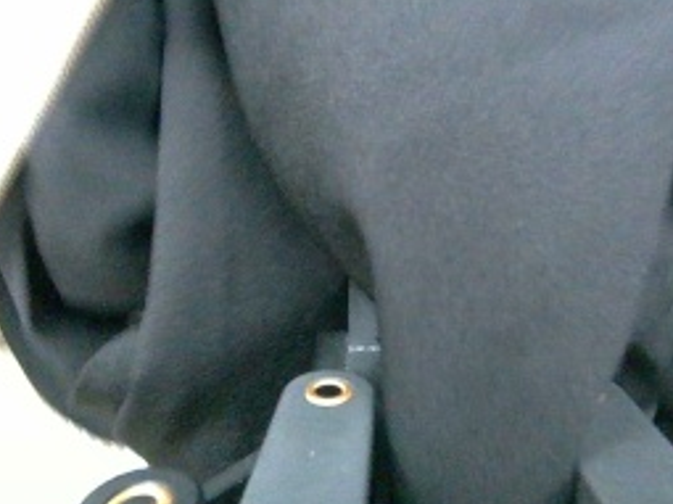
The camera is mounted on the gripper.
(1) Estimate how far from the lens the point at <3, 455> is.
Solution: The camera is 14.3 cm from the point at <3, 455>.
(2) The point at <352, 439> to the point at <455, 357>, how far?
Solution: It's about 1.5 cm.
(3) Is the point at <529, 426> less than 2 cm away from where the picture was taken?
Solution: Nope
